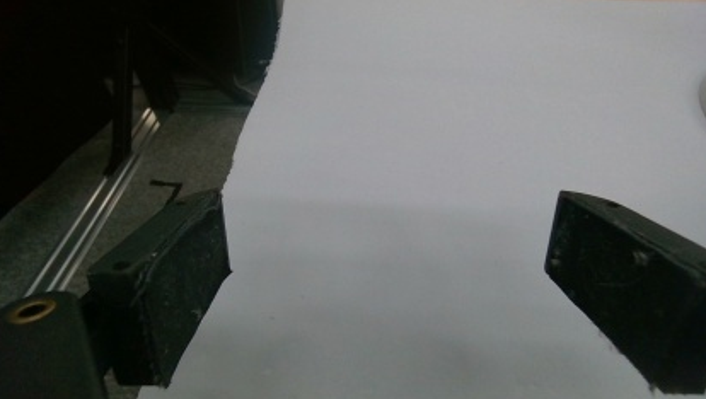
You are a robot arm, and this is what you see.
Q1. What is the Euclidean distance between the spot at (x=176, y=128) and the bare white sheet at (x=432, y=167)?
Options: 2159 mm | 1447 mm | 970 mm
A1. 1447 mm

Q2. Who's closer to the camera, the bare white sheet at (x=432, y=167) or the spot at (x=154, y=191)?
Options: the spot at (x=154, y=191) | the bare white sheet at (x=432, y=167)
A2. the bare white sheet at (x=432, y=167)

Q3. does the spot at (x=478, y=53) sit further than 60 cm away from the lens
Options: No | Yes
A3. No

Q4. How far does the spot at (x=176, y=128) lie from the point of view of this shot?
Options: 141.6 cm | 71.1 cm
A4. 141.6 cm

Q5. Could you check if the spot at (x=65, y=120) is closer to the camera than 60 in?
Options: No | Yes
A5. Yes

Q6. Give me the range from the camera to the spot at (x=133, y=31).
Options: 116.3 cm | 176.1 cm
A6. 116.3 cm

